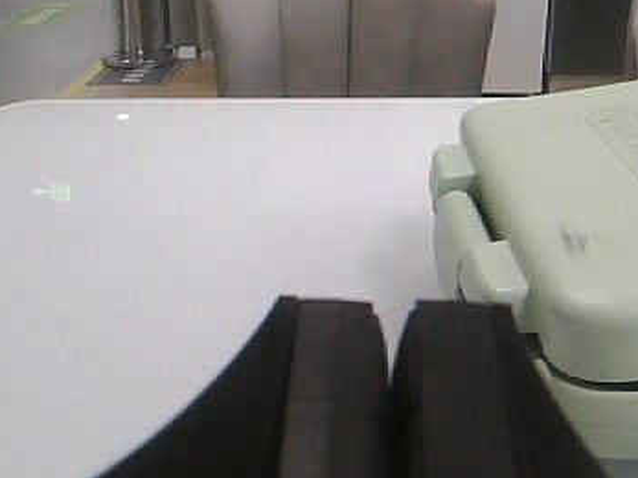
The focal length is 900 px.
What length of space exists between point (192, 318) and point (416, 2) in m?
1.15

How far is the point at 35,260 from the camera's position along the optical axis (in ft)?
2.00

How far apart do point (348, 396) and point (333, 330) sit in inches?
0.58

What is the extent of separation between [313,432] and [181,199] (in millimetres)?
618

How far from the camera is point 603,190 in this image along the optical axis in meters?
0.42

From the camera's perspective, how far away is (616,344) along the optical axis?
34.0 cm

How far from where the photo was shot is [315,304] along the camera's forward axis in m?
0.12

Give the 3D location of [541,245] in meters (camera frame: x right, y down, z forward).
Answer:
(0.096, 0.003, 0.386)

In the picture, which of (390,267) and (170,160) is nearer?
(390,267)

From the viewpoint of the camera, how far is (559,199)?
0.42m

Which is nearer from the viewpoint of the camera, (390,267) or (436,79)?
(390,267)

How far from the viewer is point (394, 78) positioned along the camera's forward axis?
1.61 meters

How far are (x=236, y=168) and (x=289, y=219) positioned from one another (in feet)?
0.38

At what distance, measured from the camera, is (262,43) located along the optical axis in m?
1.57

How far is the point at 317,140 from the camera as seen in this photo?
2.673ft

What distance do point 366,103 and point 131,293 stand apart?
41.7cm

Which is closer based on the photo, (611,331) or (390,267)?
(611,331)

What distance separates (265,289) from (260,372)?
0.47 m

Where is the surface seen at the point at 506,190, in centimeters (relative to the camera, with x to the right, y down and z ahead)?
(9.4, -2.4, 44.4)

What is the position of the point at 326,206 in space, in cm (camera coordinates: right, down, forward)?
(0.5, -2.4, 67.8)

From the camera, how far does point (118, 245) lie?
625mm

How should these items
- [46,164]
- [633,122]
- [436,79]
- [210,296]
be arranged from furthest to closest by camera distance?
[436,79] → [46,164] → [210,296] → [633,122]

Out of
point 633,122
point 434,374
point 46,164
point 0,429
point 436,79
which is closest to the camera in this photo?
point 434,374
